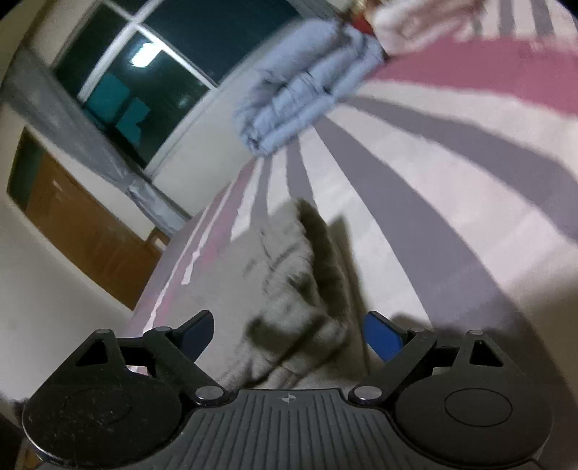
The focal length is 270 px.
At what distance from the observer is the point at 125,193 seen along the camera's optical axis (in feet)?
5.38

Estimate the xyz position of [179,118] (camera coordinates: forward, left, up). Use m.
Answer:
(1.553, 0.741, 0.893)

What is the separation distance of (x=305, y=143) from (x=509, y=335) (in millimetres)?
606

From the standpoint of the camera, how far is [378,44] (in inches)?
23.66

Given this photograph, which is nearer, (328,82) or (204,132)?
(328,82)

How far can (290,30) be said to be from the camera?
4.195 ft

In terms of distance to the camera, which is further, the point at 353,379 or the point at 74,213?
the point at 74,213

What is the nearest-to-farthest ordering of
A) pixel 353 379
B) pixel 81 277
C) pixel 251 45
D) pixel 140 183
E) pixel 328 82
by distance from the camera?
pixel 353 379 → pixel 328 82 → pixel 251 45 → pixel 140 183 → pixel 81 277

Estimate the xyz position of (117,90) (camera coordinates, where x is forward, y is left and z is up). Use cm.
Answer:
(138.2, 122.8, 114.5)

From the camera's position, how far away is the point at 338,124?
52.7 cm

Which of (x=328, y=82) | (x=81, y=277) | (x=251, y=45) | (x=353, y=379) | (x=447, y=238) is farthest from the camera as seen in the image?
(x=81, y=277)

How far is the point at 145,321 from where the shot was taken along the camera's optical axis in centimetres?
73.3

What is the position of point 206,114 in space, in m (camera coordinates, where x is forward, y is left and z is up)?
(1.528, 0.536, 0.880)

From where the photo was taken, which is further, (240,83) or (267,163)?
(240,83)

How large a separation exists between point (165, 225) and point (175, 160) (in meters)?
0.46

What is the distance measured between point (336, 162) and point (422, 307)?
11.78 inches

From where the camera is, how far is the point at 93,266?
6.602 feet

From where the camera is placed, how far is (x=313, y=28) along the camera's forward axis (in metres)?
0.59

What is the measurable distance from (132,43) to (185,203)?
51.38 inches

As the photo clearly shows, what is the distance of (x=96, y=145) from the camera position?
4.633ft

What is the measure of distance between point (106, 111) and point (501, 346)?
2.26 metres

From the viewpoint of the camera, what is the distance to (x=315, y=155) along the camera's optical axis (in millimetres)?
493

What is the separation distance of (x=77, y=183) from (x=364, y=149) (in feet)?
7.32
